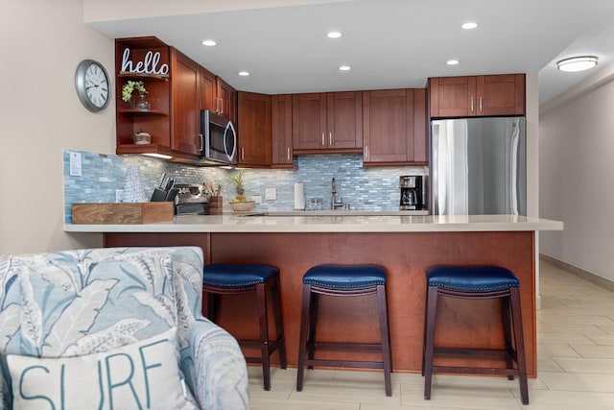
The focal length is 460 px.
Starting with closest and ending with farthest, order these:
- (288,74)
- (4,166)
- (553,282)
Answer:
(4,166) < (288,74) < (553,282)

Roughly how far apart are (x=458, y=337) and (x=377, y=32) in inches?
82.4

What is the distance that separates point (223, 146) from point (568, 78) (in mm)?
4009

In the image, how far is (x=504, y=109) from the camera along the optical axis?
4.47 m

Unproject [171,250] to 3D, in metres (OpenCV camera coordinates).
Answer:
(-0.52, 0.17, 1.77)

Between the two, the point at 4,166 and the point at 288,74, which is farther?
the point at 288,74

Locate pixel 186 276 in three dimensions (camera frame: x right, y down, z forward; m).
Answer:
(-0.45, 0.26, 1.73)

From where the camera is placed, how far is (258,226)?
258 cm

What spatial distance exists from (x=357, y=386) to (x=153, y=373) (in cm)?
156

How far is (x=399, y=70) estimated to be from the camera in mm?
4262

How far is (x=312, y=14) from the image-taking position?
293 centimetres

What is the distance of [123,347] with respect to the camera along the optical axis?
54.9 inches

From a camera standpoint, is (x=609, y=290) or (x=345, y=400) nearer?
(x=345, y=400)

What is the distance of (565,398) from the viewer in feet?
7.99

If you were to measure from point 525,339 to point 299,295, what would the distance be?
52.3 inches

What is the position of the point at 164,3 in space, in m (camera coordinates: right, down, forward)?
(-0.90, -1.27, 2.93)

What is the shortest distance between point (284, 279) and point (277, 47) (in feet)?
5.96

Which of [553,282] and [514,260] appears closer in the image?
[514,260]

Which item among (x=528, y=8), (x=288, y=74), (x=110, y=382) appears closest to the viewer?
(x=110, y=382)

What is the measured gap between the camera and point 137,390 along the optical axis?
4.33 feet

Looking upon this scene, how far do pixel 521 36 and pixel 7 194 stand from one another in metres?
3.48

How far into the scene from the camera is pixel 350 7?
2820mm

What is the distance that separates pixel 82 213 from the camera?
2.89 m
